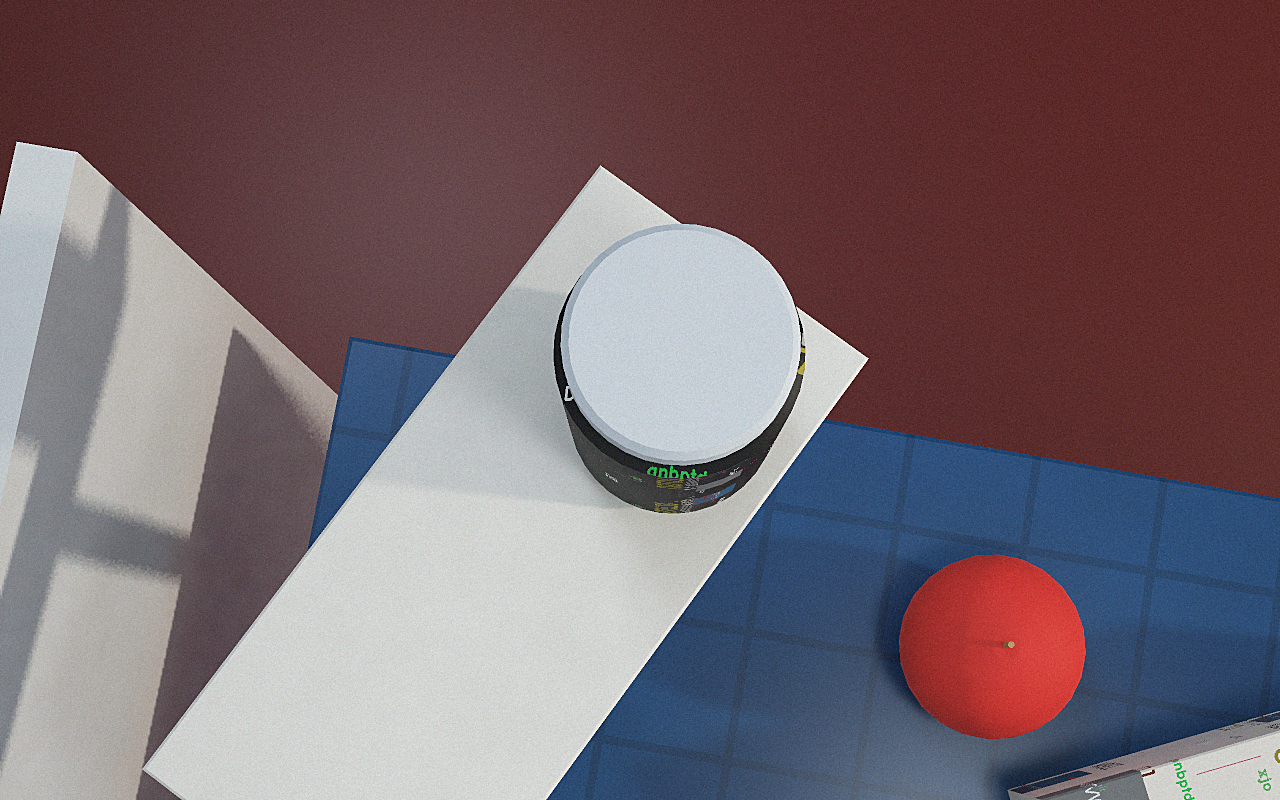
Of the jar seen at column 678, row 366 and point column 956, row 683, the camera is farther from point column 956, row 683.
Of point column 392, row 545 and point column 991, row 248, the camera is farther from point column 991, row 248.
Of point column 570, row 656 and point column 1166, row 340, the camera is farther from point column 1166, row 340.
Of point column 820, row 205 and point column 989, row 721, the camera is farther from point column 820, row 205.
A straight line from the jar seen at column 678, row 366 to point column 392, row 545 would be 16.6 cm long.
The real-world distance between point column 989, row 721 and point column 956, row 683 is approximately 2.1 cm.
